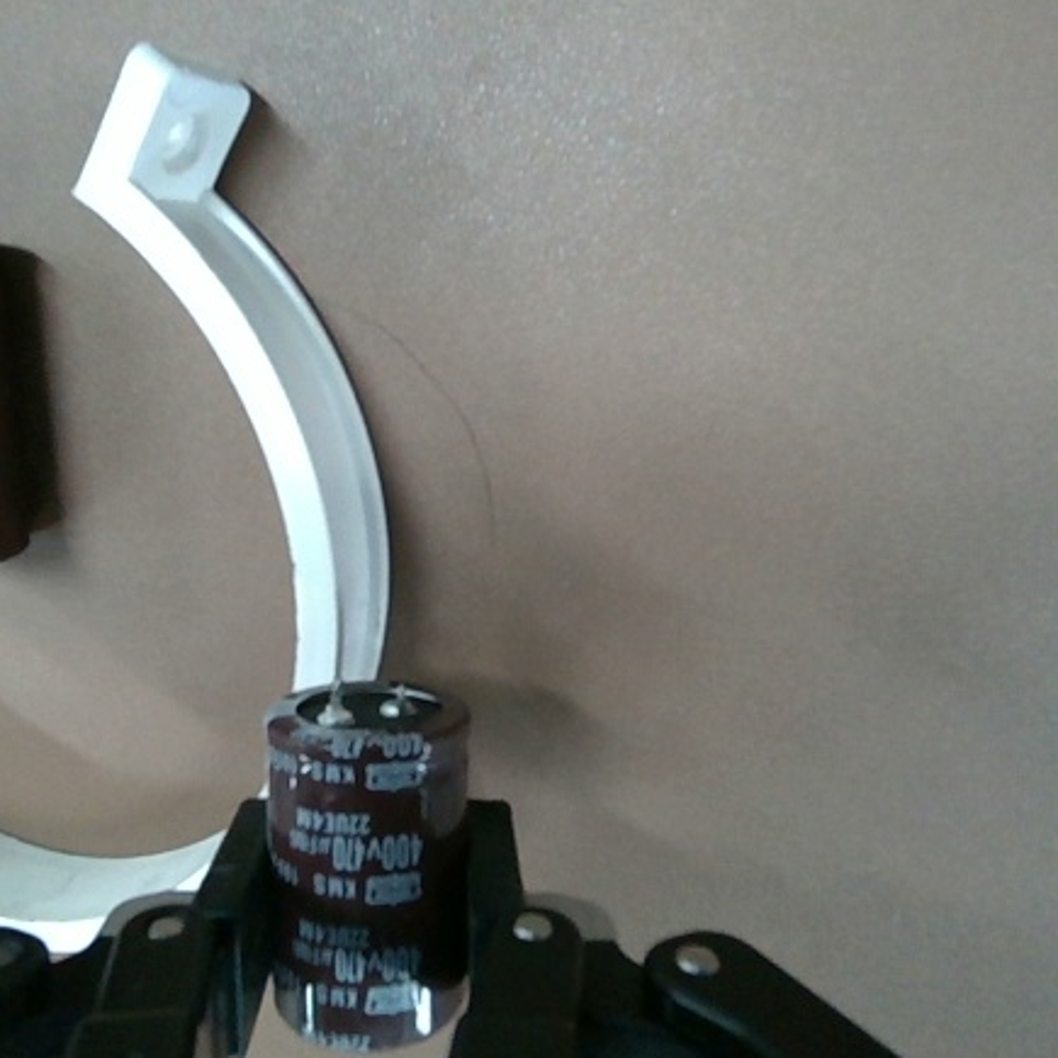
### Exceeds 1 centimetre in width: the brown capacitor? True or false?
true

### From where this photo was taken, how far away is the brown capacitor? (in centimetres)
roughly 12.7 centimetres

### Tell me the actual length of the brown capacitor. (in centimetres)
roughly 5.0 centimetres

